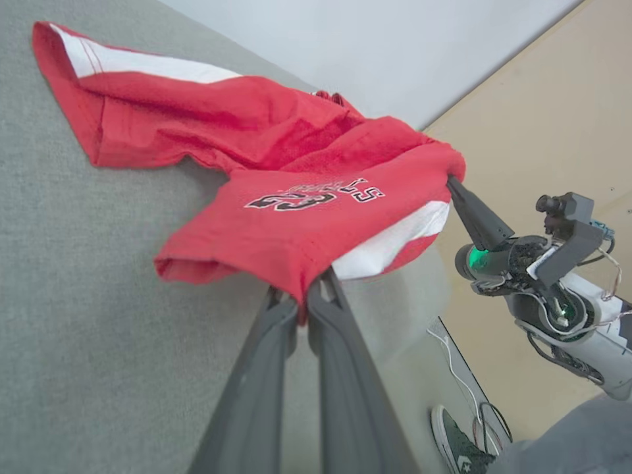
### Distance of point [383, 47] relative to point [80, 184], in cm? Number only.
85.4

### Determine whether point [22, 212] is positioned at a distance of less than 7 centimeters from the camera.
No

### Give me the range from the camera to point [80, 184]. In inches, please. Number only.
7.4

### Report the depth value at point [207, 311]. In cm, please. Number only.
22.0

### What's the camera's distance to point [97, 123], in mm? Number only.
209

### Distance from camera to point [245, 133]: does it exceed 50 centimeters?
No

